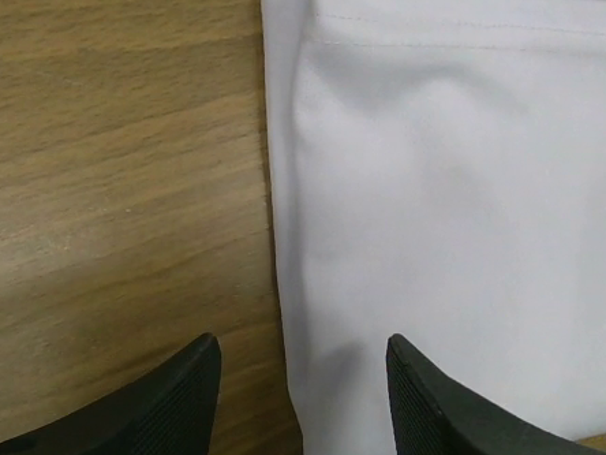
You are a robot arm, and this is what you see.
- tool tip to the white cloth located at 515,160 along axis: 66 mm
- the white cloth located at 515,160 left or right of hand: right
